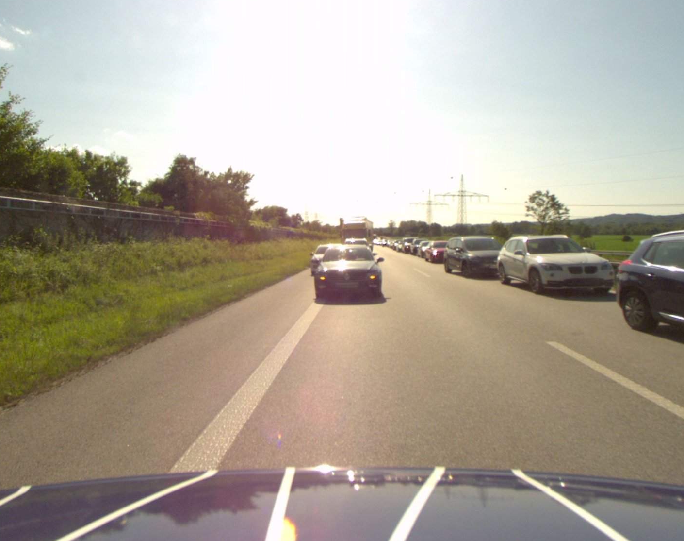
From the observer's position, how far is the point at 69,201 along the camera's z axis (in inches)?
492

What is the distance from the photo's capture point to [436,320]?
9241 mm

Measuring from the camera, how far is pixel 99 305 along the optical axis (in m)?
10.2

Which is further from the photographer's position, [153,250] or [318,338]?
[153,250]

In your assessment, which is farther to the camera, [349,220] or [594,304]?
[349,220]

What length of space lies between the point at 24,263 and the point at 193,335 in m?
5.12

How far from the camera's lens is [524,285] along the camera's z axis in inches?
606

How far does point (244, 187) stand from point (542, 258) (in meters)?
25.9

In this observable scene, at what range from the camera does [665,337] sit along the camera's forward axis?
302 inches

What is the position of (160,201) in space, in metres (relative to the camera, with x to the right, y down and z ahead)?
(-9.46, -3.56, 21.59)

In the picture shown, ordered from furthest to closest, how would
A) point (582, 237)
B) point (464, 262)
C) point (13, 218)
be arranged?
point (582, 237)
point (464, 262)
point (13, 218)

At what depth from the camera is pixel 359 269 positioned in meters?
12.0

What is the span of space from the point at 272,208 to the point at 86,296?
46.0m

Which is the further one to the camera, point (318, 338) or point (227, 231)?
point (227, 231)

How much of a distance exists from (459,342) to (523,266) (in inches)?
266

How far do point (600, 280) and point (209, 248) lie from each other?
1702cm

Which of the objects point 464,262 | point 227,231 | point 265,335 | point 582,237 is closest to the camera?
point 265,335

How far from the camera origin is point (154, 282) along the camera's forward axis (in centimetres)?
1410

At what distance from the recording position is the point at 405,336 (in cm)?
777

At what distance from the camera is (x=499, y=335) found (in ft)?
26.3

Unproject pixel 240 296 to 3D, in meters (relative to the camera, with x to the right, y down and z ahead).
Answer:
(-3.23, 0.80, 13.41)

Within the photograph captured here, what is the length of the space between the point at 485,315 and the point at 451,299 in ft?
8.36

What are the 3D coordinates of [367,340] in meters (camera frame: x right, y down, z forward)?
(0.36, 1.15, 7.51)
